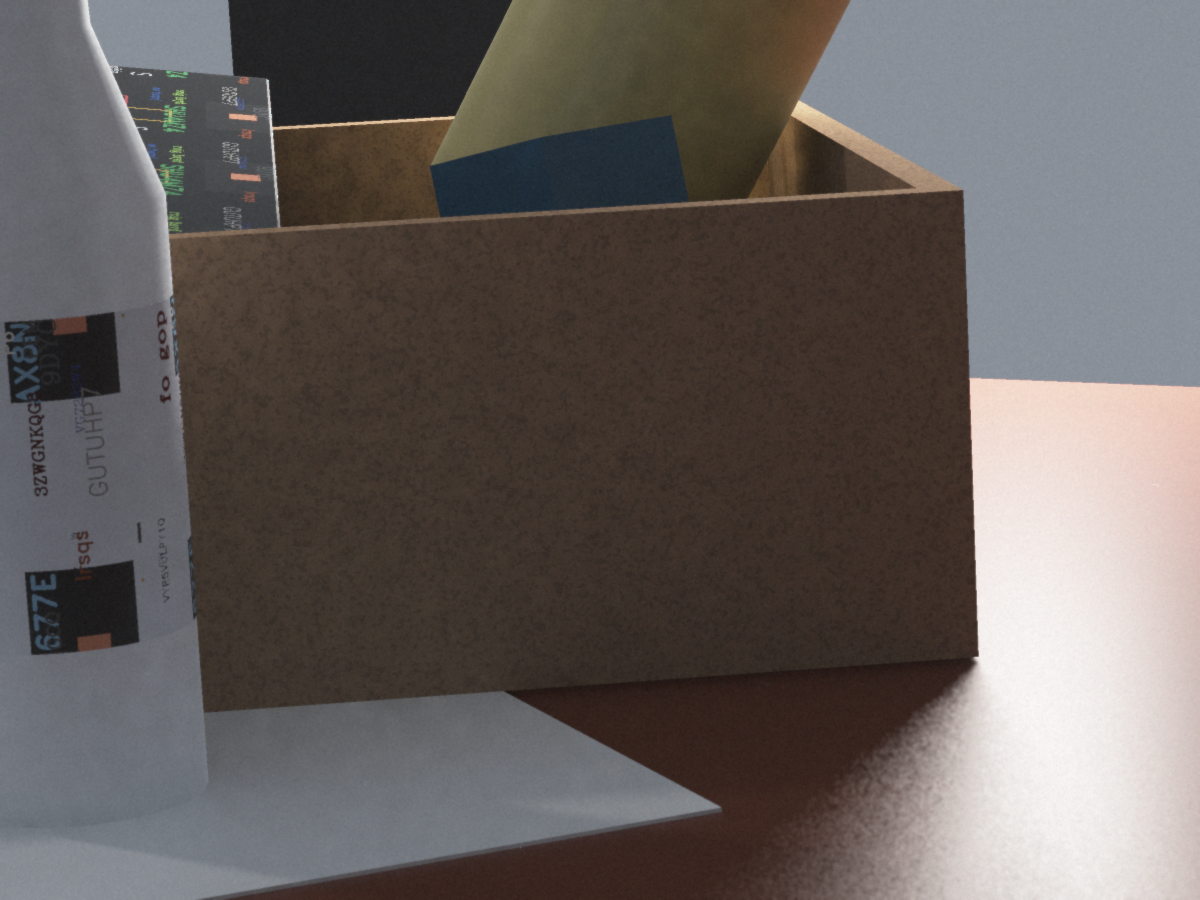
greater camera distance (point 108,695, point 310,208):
point 310,208
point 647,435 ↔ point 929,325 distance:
8 cm
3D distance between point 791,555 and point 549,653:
7 cm
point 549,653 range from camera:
91 cm
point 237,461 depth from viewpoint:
90 cm
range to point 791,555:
91 cm
